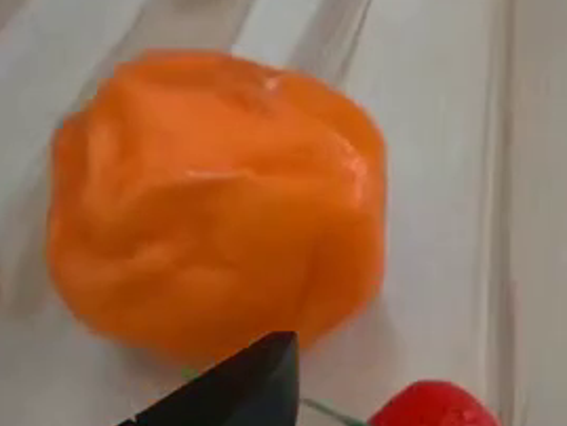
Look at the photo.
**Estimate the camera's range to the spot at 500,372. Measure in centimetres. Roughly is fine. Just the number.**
16

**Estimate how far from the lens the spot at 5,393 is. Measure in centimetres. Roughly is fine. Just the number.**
17

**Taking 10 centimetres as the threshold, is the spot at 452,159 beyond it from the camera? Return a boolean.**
True

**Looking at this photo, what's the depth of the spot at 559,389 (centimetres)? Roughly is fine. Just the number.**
15

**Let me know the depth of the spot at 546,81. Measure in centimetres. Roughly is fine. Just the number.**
23

